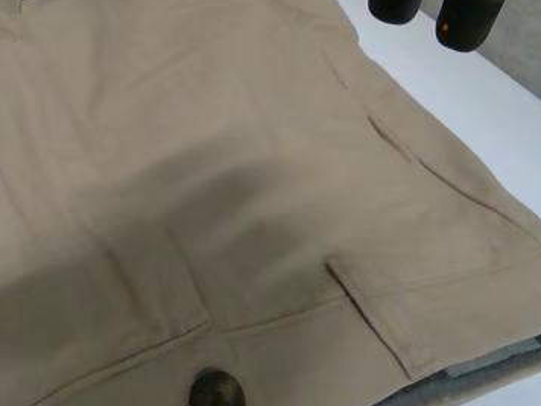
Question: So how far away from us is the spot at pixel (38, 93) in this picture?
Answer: 232 millimetres

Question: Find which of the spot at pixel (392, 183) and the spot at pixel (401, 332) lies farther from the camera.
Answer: The spot at pixel (392, 183)

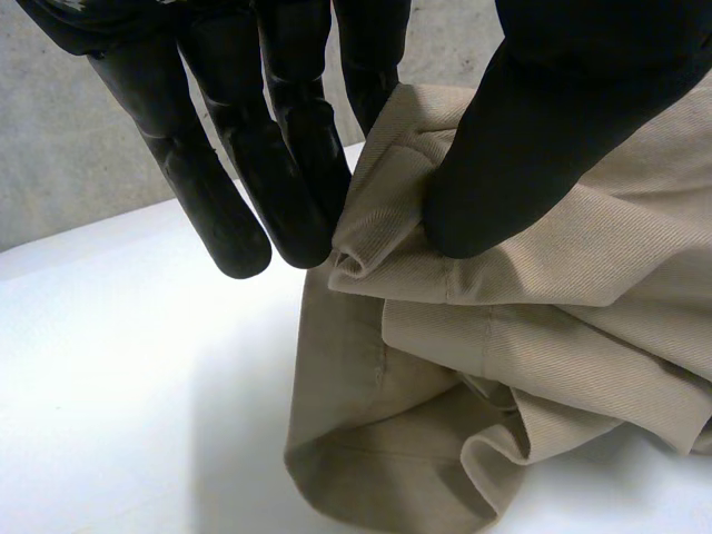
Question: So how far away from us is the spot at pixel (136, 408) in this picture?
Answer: 238 millimetres

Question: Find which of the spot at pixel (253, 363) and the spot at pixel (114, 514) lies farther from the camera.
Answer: The spot at pixel (253, 363)

